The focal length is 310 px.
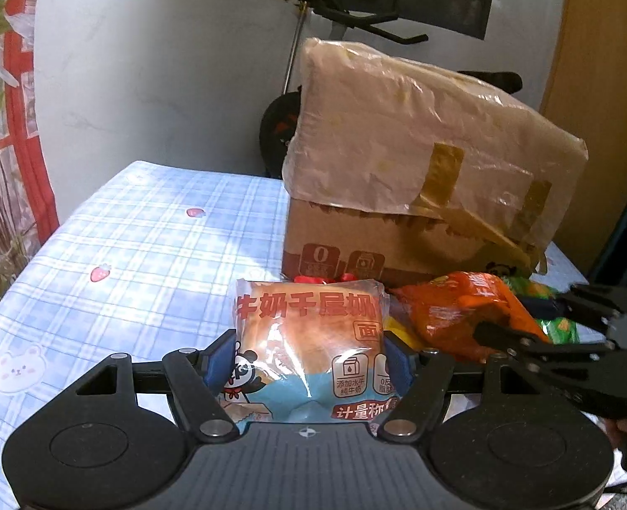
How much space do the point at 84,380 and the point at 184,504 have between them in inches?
2.25

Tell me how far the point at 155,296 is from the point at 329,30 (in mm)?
1541

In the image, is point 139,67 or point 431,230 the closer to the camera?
point 431,230

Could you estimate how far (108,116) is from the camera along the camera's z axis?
32.38 inches

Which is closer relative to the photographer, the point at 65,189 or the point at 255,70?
the point at 65,189

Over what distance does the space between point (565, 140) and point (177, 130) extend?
4.105ft

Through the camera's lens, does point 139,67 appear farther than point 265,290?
Yes

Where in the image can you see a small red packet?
[319,278]

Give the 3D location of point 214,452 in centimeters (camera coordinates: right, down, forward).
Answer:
(-1.9, 3.9, 5.0)

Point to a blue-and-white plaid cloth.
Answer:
(140, 238)

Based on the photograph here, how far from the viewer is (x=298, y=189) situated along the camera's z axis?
25.5cm

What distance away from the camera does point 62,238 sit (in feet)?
1.008

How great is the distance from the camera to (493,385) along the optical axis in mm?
72

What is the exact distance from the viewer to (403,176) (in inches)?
9.53

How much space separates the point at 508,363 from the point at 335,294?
0.090 m

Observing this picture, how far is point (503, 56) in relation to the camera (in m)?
0.881

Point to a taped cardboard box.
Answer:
[420,180]

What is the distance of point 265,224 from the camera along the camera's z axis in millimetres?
403

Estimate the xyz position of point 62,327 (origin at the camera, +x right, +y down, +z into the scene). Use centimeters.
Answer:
(-23.1, 6.6, 21.4)

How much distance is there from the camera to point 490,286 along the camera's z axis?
8.64 inches
